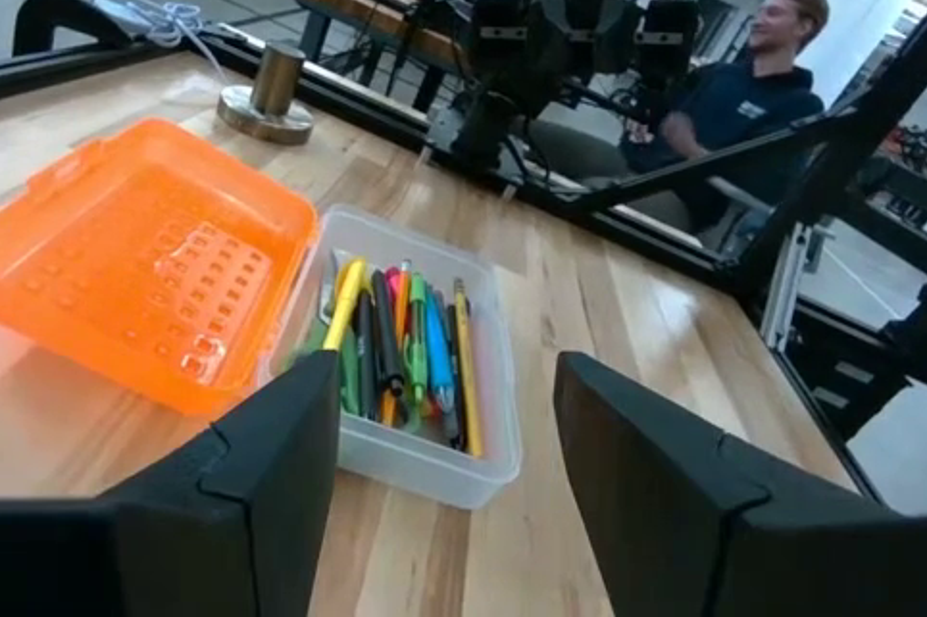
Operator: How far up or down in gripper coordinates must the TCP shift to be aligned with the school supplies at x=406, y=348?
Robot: Down 110 mm.
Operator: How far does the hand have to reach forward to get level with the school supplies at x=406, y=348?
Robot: 235 mm.
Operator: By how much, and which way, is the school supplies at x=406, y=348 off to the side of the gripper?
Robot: Left 7 mm.
